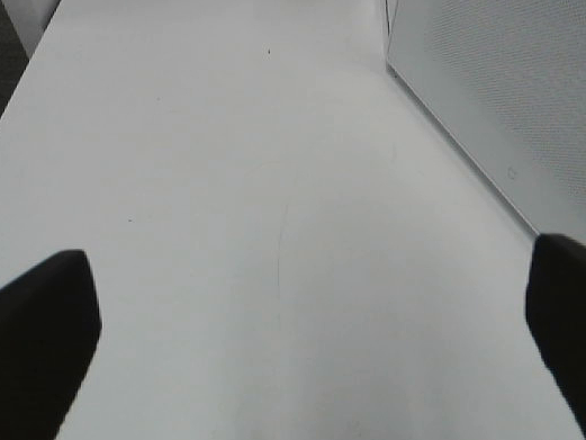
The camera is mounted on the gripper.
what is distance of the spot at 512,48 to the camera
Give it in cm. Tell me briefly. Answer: 37.7cm or so.
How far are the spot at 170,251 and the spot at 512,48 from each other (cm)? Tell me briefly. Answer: Best guess: 28.9cm.
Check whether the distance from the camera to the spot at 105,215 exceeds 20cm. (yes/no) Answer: Yes
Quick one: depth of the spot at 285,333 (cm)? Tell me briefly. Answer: The depth is 39.3cm.
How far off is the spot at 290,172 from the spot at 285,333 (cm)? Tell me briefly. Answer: They're about 14.4cm apart.
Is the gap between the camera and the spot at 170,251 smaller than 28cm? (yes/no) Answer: No
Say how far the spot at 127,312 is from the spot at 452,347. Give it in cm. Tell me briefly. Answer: Just about 22.8cm.
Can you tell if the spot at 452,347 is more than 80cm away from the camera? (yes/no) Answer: No
